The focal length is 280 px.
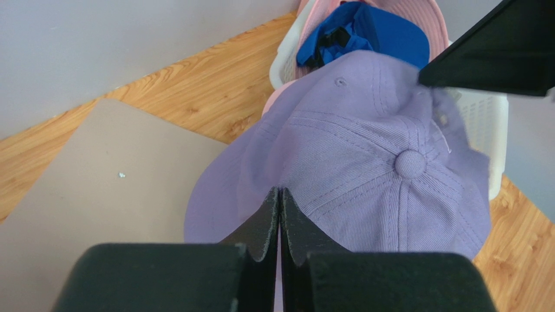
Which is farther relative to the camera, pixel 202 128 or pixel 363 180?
pixel 202 128

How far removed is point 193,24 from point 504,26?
1.243 feet

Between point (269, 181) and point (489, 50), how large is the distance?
0.167 metres

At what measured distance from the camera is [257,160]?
18.3cm

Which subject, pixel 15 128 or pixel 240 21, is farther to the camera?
pixel 240 21

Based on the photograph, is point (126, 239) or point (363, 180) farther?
point (126, 239)

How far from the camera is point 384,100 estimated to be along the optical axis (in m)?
0.196

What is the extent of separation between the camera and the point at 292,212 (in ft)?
0.347

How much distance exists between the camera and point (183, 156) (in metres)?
0.389

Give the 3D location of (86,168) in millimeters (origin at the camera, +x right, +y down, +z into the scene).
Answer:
(-250, 13, 356)

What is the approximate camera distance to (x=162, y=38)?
1.293 feet

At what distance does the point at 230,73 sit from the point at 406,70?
1.038 feet

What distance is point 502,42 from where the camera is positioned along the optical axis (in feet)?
0.579

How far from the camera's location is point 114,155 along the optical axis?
1.214ft

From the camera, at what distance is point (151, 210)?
0.351 m

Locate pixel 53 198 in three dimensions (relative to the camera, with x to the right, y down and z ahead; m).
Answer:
(-0.275, 0.048, 0.336)

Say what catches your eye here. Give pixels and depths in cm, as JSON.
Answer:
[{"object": "lavender cap", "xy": [365, 169], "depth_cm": 16.1}]

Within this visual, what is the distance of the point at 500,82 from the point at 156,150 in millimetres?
376
